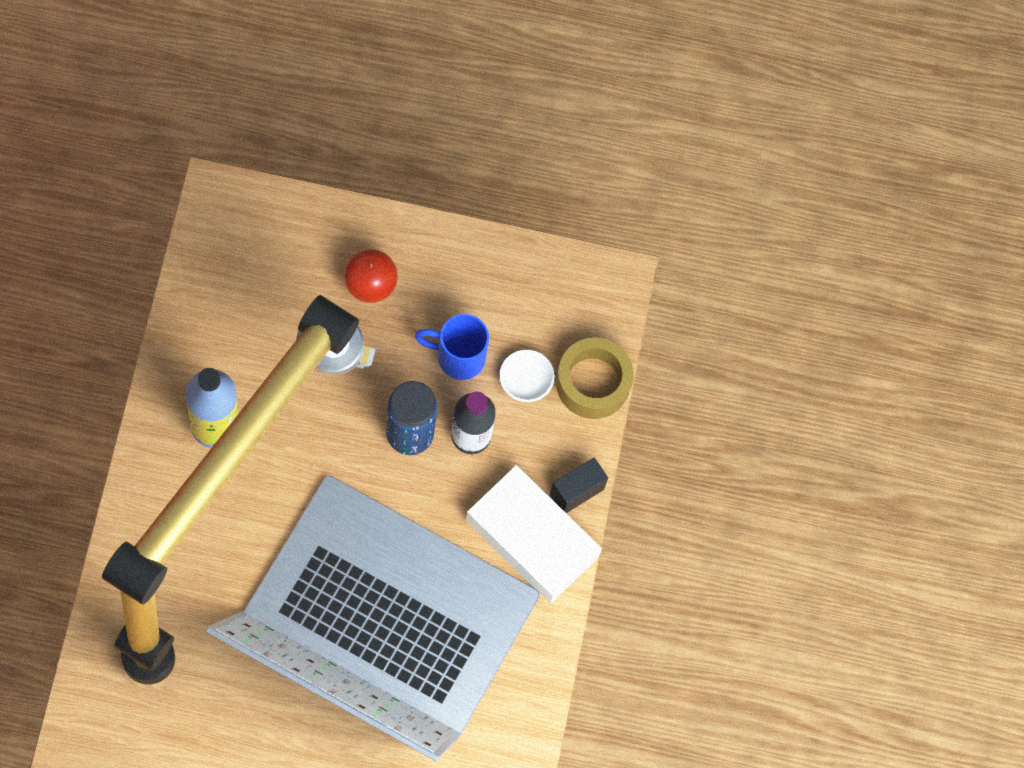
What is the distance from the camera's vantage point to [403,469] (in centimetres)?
396.9

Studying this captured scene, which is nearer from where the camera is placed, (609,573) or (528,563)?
(528,563)

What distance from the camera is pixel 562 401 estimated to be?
4.012m

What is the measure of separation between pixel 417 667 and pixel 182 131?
1.367 metres

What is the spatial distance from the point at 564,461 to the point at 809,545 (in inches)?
33.02

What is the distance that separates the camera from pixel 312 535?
391.8 centimetres

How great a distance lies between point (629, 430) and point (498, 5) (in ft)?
2.704

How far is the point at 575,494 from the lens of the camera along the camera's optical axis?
3906 millimetres

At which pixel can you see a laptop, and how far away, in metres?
(382,618), 3.887 metres

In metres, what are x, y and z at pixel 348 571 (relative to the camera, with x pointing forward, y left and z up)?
(3.905, 0.230, -0.264)

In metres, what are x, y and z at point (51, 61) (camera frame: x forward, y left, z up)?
(4.878, 0.811, 0.568)

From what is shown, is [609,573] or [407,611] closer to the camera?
[407,611]

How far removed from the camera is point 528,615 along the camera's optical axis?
12.806ft

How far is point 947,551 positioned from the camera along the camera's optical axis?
4703mm

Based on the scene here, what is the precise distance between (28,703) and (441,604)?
95.4 centimetres

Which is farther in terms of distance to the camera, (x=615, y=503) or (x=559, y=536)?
(x=615, y=503)

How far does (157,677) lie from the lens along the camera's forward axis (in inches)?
150.40

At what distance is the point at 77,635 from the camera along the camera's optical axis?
3864 millimetres
